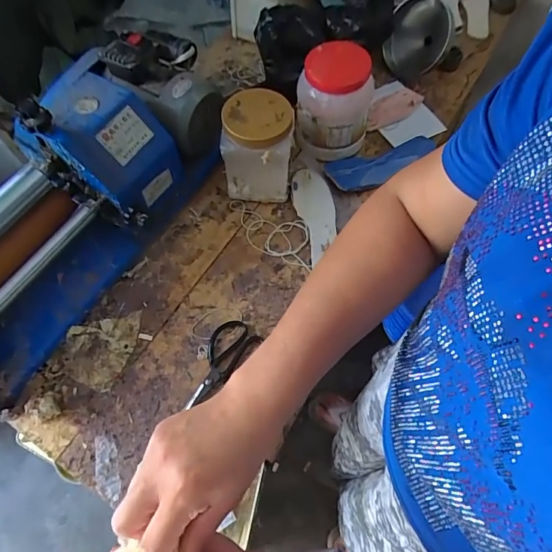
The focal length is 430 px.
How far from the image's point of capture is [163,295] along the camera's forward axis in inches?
29.85

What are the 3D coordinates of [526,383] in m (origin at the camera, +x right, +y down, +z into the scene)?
(0.121, 0.052, 0.206)

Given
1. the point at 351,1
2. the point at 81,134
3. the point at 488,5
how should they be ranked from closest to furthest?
the point at 81,134
the point at 351,1
the point at 488,5

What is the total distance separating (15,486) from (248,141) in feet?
4.04

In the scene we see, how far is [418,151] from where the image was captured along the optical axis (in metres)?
0.89

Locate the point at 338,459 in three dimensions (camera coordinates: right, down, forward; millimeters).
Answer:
(146, 434, 1004)

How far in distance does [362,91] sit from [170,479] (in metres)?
0.73

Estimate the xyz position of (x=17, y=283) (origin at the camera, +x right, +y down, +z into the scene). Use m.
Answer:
(-0.394, 0.012, 0.649)

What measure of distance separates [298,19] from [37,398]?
83.3cm

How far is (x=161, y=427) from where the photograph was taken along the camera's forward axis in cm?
31.0

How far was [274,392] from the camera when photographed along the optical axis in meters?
0.32

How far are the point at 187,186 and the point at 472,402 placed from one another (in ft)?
2.18

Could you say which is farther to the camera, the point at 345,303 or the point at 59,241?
the point at 59,241

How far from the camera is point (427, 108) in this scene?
3.126 ft

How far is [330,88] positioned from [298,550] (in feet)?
3.72

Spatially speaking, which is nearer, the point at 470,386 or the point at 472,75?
the point at 470,386

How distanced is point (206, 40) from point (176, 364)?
1.14m

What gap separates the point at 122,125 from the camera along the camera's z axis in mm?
659

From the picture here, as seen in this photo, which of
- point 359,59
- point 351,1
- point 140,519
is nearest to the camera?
point 140,519

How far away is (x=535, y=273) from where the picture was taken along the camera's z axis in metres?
0.20

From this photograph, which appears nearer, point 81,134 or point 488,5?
point 81,134

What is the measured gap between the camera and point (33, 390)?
0.67m

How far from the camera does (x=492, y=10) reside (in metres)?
1.12
